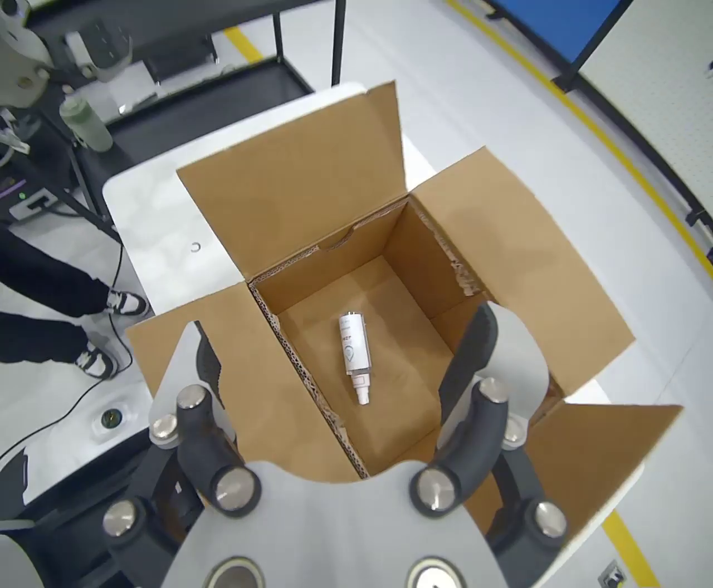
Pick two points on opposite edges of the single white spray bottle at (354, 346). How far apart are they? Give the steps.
Actual size ≈ 13.6 cm
Opposite edges: (350, 311), (363, 405)
Apparent size = √((363 − 350)² + (405 − 311)²) = 95 px
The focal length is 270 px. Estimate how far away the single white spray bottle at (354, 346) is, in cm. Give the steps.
Distance from the camera = focal length × actual size ÷ apparent size = 270 × 13.6 ÷ 95 = 38.7 cm
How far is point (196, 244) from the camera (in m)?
0.473
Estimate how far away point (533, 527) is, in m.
0.064
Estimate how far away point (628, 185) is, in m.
1.499
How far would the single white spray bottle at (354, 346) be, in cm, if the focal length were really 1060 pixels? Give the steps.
Distance from the camera = focal length × actual size ÷ apparent size = 1060 × 13.6 ÷ 95 = 151.7 cm
